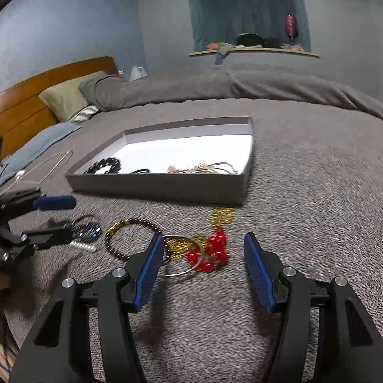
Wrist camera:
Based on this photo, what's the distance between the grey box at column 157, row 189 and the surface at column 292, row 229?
About 5.6 in.

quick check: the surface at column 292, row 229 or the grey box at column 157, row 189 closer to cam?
The surface at column 292, row 229.

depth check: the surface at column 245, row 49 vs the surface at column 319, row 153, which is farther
The surface at column 245, row 49.

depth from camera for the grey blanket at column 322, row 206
About 5.6 in.

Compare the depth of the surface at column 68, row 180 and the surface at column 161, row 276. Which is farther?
The surface at column 68, row 180.

